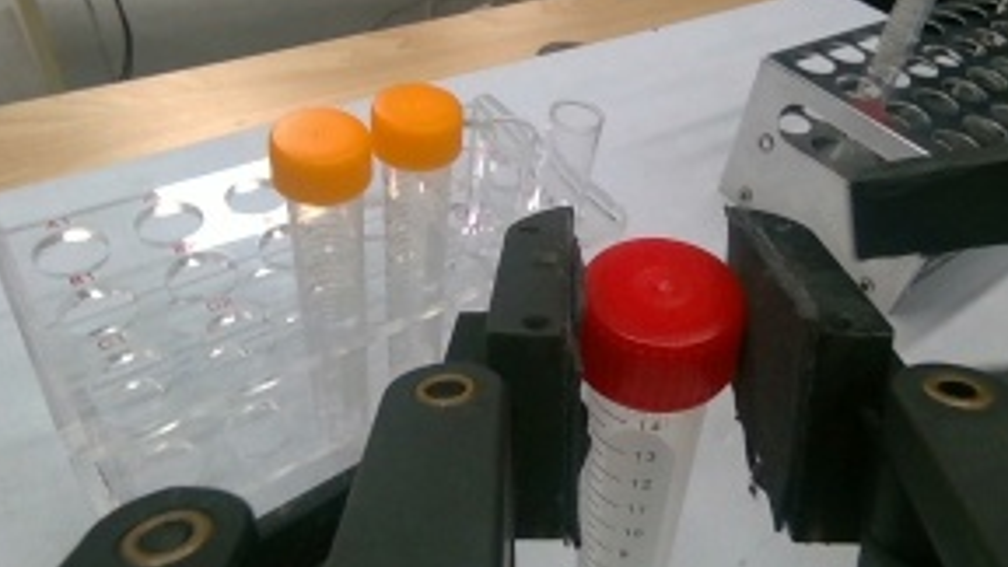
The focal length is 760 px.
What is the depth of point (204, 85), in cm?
41.8
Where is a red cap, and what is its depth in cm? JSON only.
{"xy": [663, 295], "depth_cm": 9.2}
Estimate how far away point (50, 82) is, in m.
1.410
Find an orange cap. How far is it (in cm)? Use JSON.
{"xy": [320, 134], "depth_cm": 15.8}
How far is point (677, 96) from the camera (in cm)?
44.3
